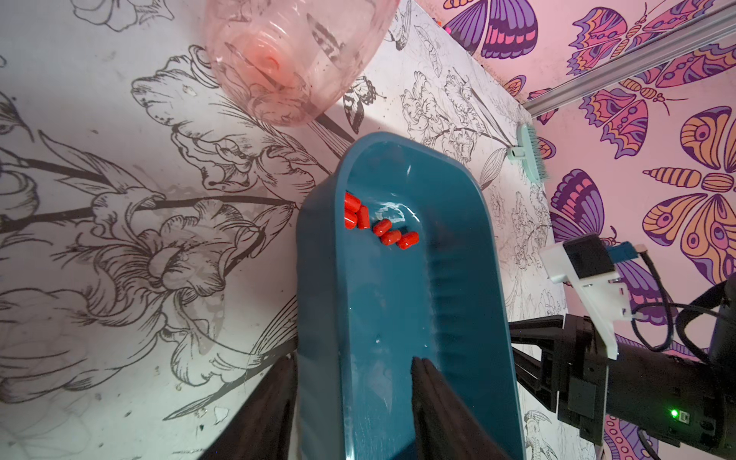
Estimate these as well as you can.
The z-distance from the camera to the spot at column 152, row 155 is 5.1in.
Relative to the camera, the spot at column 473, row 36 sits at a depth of 17.3in.
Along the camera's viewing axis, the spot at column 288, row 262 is 6.5in out.
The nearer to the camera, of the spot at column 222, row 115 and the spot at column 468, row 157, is the spot at column 222, row 115.
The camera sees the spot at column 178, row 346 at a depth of 4.8in.
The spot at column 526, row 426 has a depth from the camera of 13.4in.
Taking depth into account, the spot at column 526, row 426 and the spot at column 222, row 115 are 18.7in apart.
